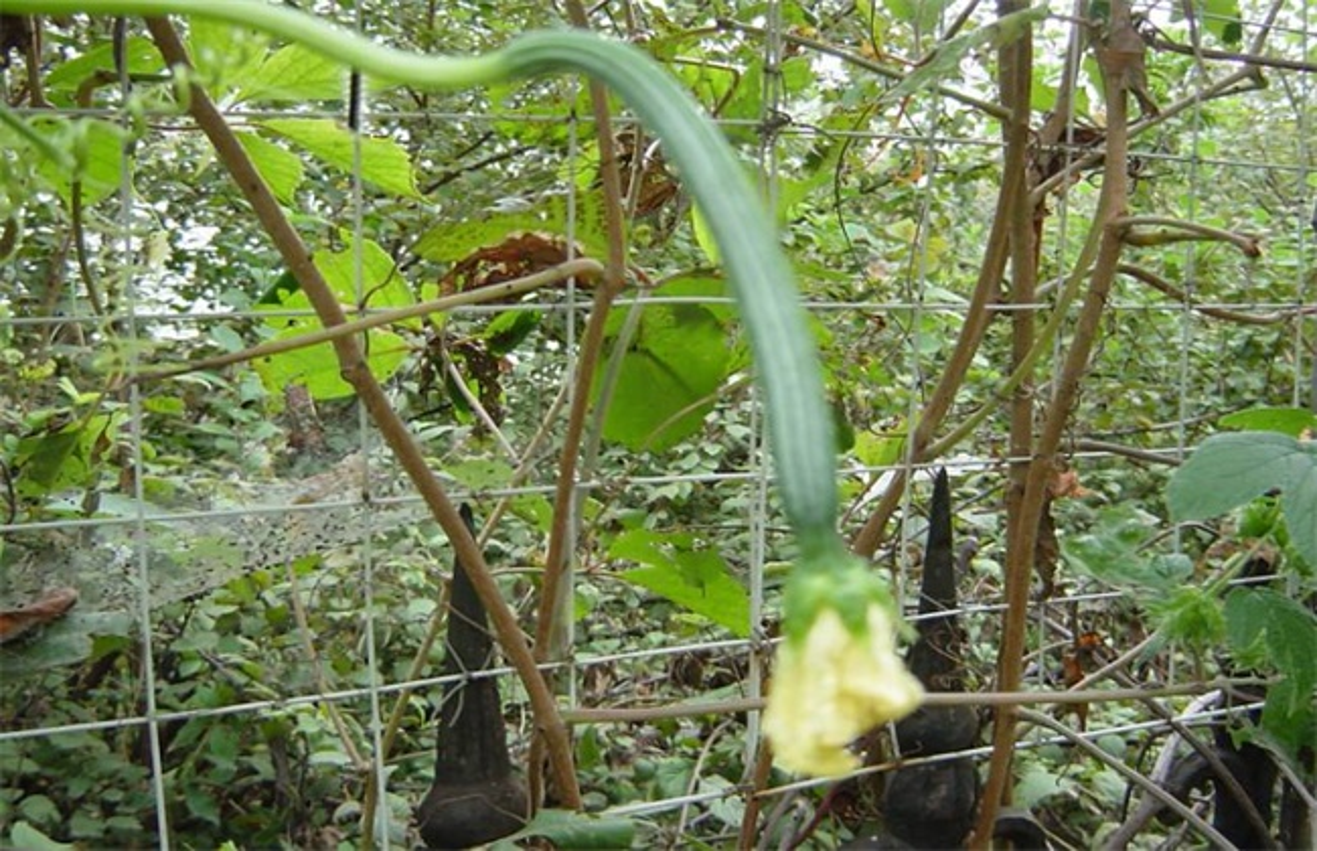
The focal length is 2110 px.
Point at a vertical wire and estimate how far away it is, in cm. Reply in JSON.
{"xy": [136, 444], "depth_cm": 101.5}
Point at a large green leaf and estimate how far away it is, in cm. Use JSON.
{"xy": [669, 371], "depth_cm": 118.9}
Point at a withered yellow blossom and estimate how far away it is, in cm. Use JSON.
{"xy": [835, 673], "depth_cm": 61.3}
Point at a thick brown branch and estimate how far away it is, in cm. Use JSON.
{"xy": [379, 408], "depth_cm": 100.9}
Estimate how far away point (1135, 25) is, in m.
1.18
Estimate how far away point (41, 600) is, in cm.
116.7
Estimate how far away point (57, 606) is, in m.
1.16
